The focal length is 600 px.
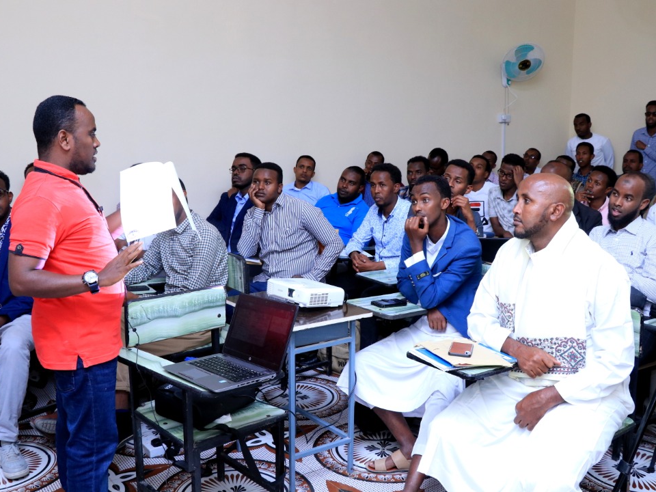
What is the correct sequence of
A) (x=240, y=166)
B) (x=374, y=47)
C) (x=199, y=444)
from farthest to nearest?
(x=374, y=47) > (x=240, y=166) > (x=199, y=444)

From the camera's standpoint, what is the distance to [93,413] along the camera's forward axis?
218 centimetres

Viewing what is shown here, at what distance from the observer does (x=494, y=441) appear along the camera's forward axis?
239cm

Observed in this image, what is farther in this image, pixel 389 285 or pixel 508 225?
pixel 508 225

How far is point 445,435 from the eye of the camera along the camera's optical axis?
2441mm

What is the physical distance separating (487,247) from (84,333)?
274cm

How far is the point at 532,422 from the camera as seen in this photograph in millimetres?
2323

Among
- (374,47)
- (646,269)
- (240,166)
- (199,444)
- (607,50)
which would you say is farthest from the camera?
(607,50)

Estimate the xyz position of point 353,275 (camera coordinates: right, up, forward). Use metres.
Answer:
(0.21, -0.24, 4.86)

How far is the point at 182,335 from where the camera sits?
2830mm

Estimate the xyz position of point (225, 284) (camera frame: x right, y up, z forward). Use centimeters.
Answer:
(-67, -25, 390)

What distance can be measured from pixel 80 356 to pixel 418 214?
1.86 metres

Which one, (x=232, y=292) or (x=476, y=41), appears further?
(x=476, y=41)

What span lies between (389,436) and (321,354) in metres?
1.33

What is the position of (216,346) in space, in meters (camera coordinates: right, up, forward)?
(-0.55, -0.50, 2.98)

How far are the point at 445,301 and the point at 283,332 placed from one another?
109 cm

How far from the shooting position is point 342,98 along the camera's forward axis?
714cm

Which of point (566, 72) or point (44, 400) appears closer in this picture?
point (44, 400)

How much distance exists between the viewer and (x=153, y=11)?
5826mm

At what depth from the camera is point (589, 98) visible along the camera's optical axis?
932 centimetres

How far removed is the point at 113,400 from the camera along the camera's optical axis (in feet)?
7.39

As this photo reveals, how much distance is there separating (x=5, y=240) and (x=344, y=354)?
2346mm

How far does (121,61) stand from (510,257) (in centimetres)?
451
